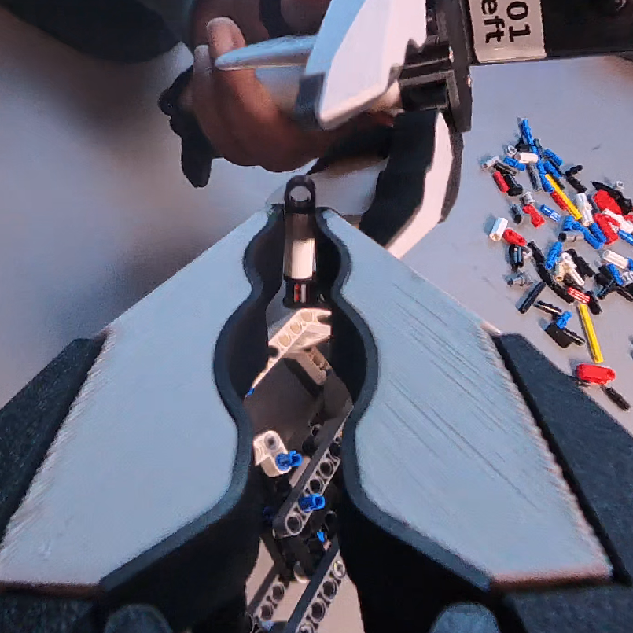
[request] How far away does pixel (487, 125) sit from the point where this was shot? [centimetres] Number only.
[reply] 46.2
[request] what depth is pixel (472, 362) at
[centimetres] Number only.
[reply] 9.3
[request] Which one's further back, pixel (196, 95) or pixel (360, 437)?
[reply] pixel (196, 95)
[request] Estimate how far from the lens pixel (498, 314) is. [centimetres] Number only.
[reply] 38.5
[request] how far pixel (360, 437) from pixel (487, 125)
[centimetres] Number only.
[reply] 43.0
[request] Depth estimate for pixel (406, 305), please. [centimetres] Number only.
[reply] 10.4
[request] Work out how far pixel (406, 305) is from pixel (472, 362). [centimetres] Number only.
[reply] 1.6
